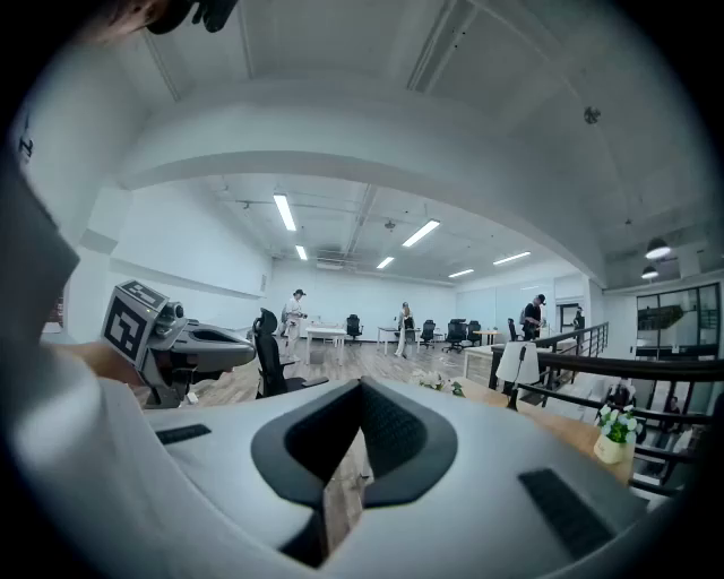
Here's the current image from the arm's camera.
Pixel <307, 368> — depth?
~307.0 centimetres.

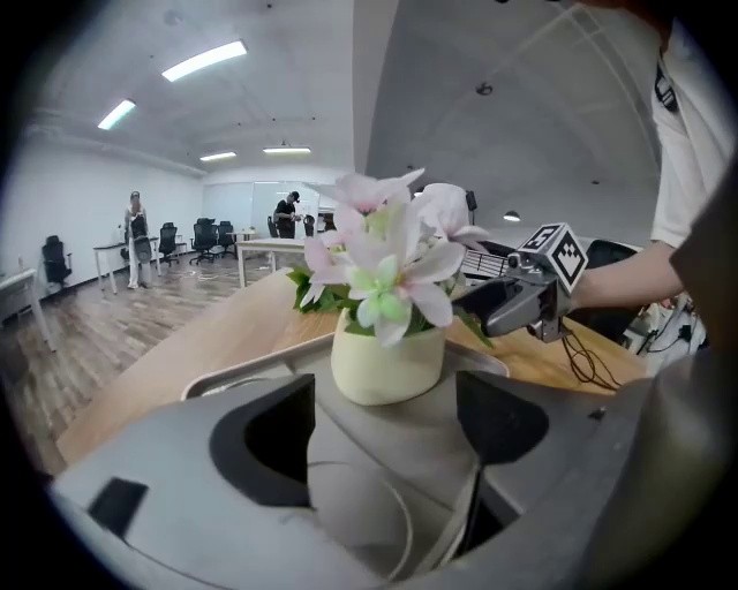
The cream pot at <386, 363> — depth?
~16.6 centimetres.

